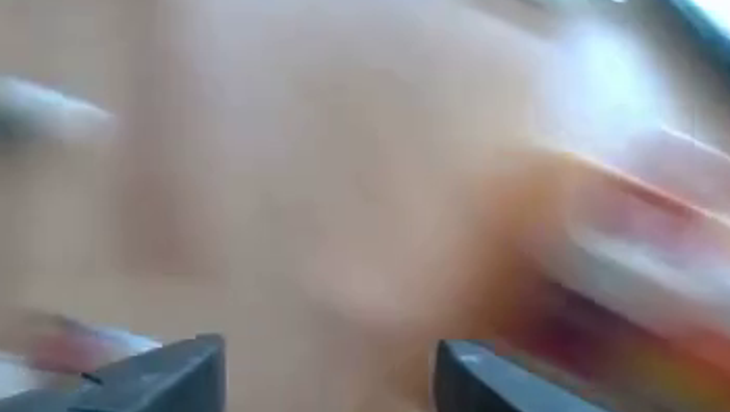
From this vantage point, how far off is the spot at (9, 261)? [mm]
214

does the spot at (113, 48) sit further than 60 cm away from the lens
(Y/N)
N

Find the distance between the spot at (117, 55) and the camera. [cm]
29.9

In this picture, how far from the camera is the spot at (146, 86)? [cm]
29.1

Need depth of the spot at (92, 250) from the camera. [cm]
22.7

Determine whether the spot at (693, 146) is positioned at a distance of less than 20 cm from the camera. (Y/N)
N

